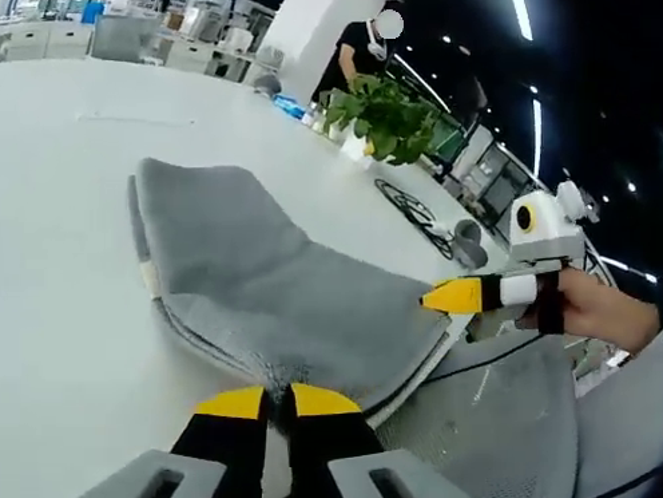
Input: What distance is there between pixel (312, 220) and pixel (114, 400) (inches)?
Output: 14.3
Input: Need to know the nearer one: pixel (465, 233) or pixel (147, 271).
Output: pixel (147, 271)
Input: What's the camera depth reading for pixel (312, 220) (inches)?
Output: 17.3
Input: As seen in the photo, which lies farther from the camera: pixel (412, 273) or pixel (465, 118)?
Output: pixel (465, 118)
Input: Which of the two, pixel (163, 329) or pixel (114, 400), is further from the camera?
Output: pixel (163, 329)
